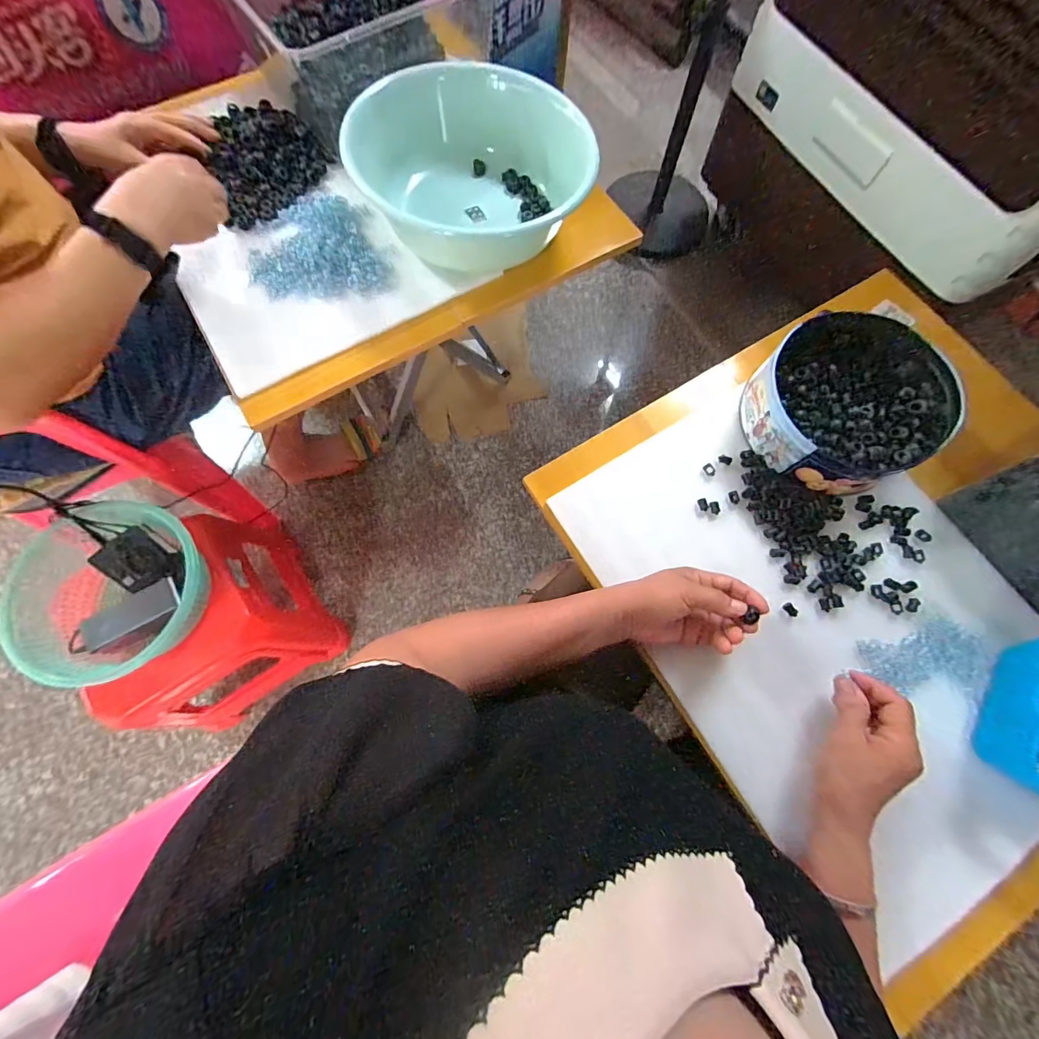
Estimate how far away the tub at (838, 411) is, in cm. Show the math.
Edges: (740, 400), (964, 400)
Actual span ≈ 24.6 cm
Apparent span = 964 - 740 = 224 px
Focal length ≈ 440 px
Depth = focal length · actual span / apparent span = 440 · 24.6 / 224 = 48.3 cm
